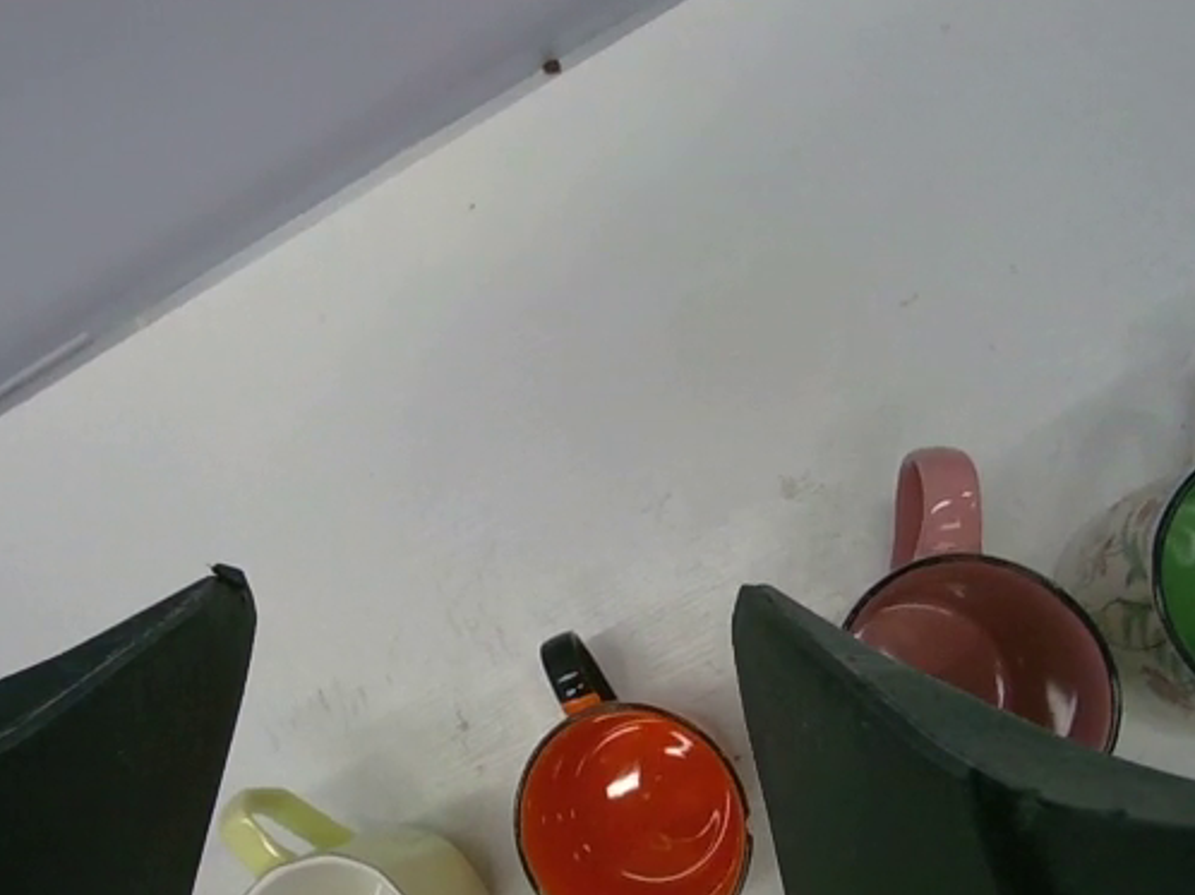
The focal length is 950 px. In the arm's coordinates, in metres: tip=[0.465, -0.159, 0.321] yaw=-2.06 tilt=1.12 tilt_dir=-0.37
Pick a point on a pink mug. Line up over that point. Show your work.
Pink mug: pixel (968, 615)
Where the gripper would land: (662, 673)
Gap right in the image ≈ 0.115 m
Gap up in the image ≈ 0.017 m
Image right, in the arm's axes = (cos(yaw), sin(yaw)) = (cos(-2.06), sin(-2.06)) = (-0.470, -0.883)
Image up, in the arm's axes = (-sin(yaw), cos(yaw)) = (0.883, -0.470)
Move = gap right × image right + gap up × image up = 0.115 × (-0.470, -0.883) + 0.017 × (0.883, -0.470) = (-0.039, -0.110) m
New position = tip + move = (0.465, -0.159) + (-0.039, -0.110) = (0.426, -0.269) m
Distance to move = √((-0.039)² + (-0.110)²) = 0.117 m
Lined up before the move (within 0.02 m)? 0.117 ≥ 0.02, so no
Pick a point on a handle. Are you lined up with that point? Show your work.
Handle: pixel (937, 481)
Where the gripper would land: (662, 673)
Gap right in the image ≈ 0.104 m
Gap up in the image ≈ 0.061 m
Image right, in the arm's axes = (cos(yaw), sin(yaw)) = (cos(-2.06), sin(-2.06)) = (-0.470, -0.883)
Image up, in the arm's axes = (-sin(yaw), cos(yaw)) = (0.883, -0.470)
Move = gap right × image right + gap up × image up = 0.104 × (-0.470, -0.883) + 0.061 × (0.883, -0.470) = (0.005, -0.121) m
New position = tip + move = (0.465, -0.159) + (0.005, -0.121) = (0.470, -0.280) m
Distance to move = √(0.005² + (-0.121)²) = 0.121 m
Lined up (within 0.02 m)? 0.121 ≥ 0.02, so no
